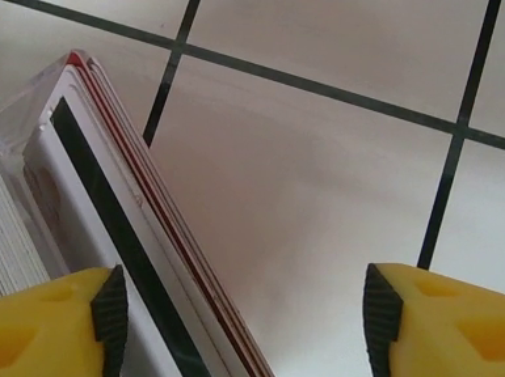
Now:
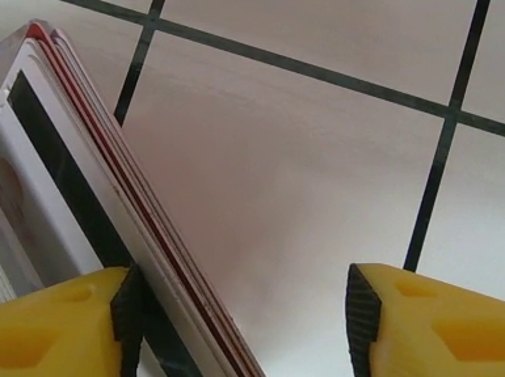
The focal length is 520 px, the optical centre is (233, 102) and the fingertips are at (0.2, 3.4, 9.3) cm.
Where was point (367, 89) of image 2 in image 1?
[379, 107]
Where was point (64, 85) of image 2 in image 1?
[98, 107]
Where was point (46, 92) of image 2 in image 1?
[82, 113]
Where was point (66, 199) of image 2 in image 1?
[96, 206]
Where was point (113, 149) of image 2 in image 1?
[139, 163]
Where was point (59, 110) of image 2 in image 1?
[93, 129]
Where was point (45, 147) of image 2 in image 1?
[80, 161]
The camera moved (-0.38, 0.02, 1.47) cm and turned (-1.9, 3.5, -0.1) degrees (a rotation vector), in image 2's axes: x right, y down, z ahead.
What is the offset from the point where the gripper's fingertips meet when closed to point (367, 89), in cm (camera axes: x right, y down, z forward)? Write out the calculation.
Match in image 1: (379, 107)
Lens distortion: small
Corrected for the turn = (379, 107) rotated by (1.9, -3.5, 0.1) degrees = (345, 90)
Shift in x = 345 - 367 = -22 px
Pixels from centre = 345 - 233 = 112 px
Depth = (focal length * move right - pixels from centre * move ahead) / shift = (520 * (-0.38) - 112 * 1.47) / (-22) = (-197.6 - 164.64) / (-22) = -362.24 / (-22) = 16.5 cm
Right of the camera = (x - centre x) * depth / focal length = (367 - 233) * 16.5 / 520 = 4.3 cm
Down from the camera = (y - centre y) * depth / focal length = (89 - 102) * 16.5 / 520 = -0.4 cm
From the fingertips = (right, down, depth) - fingertips = (4.3, -0.4, 16.5) - (0.2, 3.4, 9.3) = (4.1, -3.8, 7.2) cm
Would the fingertips close on that exact spot? no
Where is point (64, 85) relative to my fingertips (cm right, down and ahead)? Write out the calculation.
Match in image 1: (98, 107)
Lens distortion: small
Corrected for the turn = (98, 107) rotated by (1.9, -3.5, 0.1) degrees = (63, 89)
Shift in y = 89 - 85 = 4 px, too small to triangulate
Depth: about 8.7 cm
Right of the camera = (x - centre x) * depth / focal length = (64 - 233) * 8.7 / 520 = -2.8 cm
Down from the camera = (y - centre y) * depth / focal length = (85 - 102) * 8.7 / 520 = -0.3 cm
From the fingertips = (right, down, depth) - fingertips = (-2.8, -0.3, 8.7) - (0.2, 3.4, 9.3) = (-3.0, -3.7, -0.6) cm
Would the fingertips close on that exact spot? no
